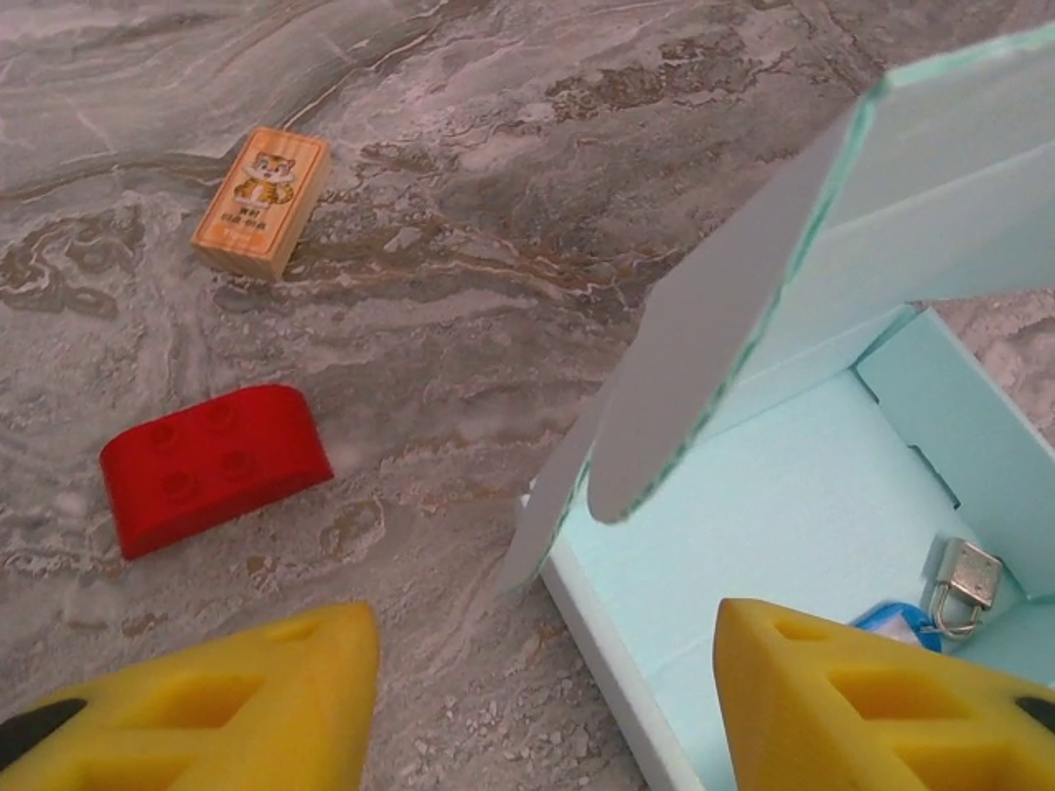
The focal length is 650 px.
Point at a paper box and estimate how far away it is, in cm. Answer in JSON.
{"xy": [793, 435], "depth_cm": 23.6}
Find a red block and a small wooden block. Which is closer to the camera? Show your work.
Red block: pixel (203, 465), depth ≈ 18.7 cm
Small wooden block: pixel (254, 221), depth ≈ 23.1 cm
Depths: 18.7 < 23.1
Closer: red block
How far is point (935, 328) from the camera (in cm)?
21.6
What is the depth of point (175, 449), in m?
0.19
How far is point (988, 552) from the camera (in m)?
0.23
